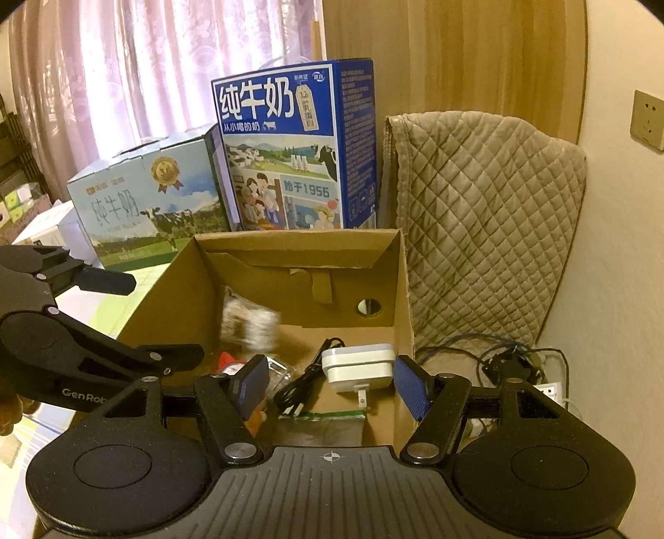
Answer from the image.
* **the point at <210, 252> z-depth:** 305 millimeters
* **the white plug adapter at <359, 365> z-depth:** 249 millimeters
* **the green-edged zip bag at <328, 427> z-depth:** 246 millimeters
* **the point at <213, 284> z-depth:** 336 millimeters
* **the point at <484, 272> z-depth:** 552 millimeters
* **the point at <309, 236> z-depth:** 277 millimeters
